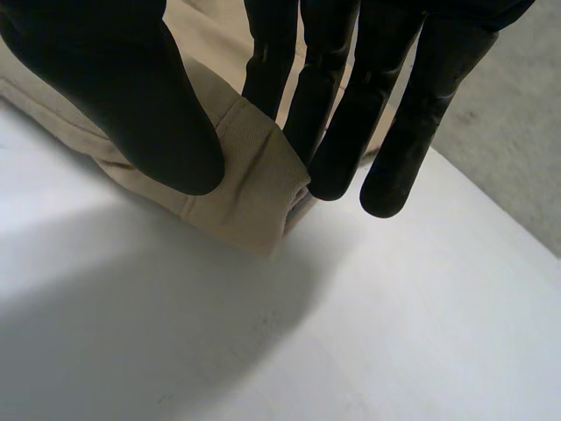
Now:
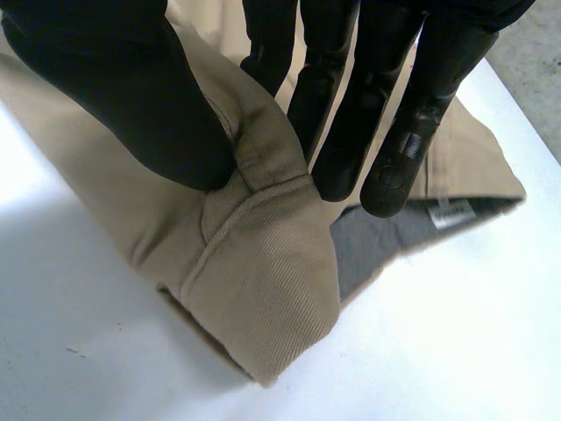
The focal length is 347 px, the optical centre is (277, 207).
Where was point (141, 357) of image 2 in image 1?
out of view
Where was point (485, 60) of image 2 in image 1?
hidden
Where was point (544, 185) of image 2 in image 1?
[501, 235]
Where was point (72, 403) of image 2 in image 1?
out of view
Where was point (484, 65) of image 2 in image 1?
hidden
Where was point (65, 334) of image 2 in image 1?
out of view
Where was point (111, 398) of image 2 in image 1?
out of view
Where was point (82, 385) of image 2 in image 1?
out of view
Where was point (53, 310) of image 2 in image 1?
out of view
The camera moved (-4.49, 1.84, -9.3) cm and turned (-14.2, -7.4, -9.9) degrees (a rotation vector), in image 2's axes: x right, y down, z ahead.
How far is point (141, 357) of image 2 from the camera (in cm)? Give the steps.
Same point in image 1: out of view, so can't triangulate
Estimated depth ≈ 13.6 cm
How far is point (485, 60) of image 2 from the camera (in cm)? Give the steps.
Same point in image 1: hidden, so can't triangulate
Estimated depth ≈ 62.4 cm
